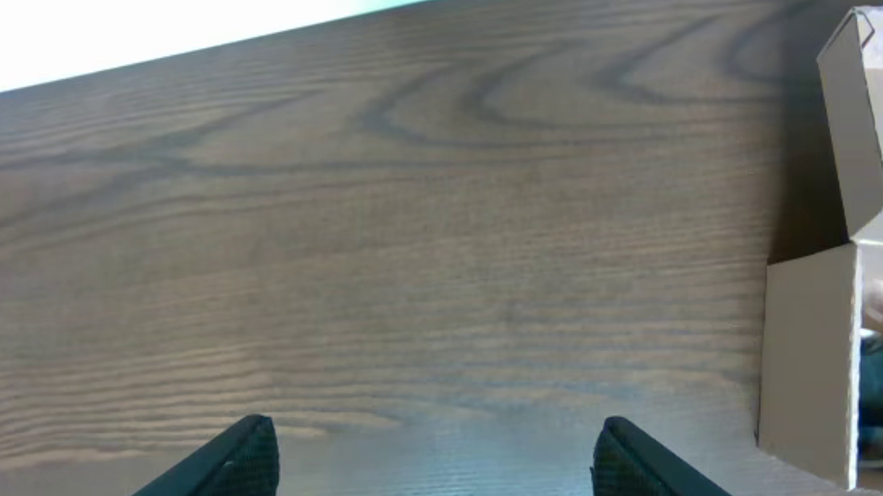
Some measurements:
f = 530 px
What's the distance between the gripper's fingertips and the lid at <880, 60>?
0.411 meters
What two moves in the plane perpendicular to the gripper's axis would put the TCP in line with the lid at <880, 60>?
right by 0.291 meters, up by 0.041 meters
